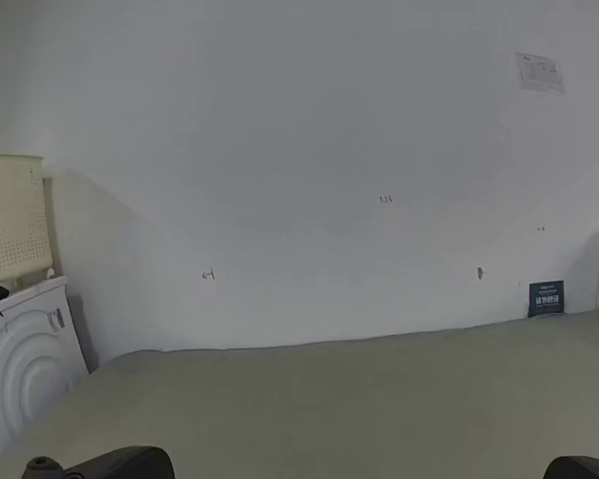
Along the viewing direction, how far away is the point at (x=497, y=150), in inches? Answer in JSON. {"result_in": 41.4}
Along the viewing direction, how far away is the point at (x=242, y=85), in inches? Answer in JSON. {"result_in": 44.3}
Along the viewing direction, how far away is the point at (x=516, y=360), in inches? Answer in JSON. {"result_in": 28.8}
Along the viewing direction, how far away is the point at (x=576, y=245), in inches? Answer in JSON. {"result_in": 40.7}
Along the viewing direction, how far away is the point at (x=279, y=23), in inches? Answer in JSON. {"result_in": 42.9}
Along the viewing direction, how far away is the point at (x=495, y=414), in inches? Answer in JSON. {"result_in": 20.9}
